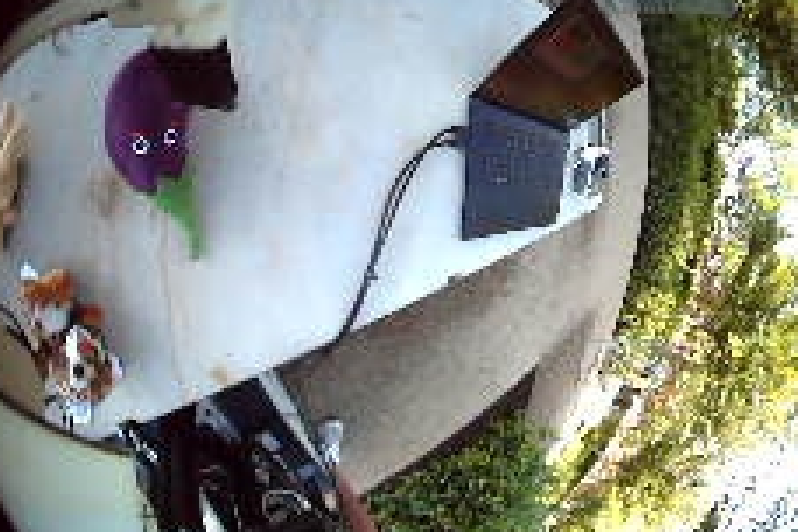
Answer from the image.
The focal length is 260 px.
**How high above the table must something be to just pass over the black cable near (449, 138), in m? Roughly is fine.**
Around 0.02 metres.

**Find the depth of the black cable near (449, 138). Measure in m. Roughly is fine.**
Around 0.39 metres.

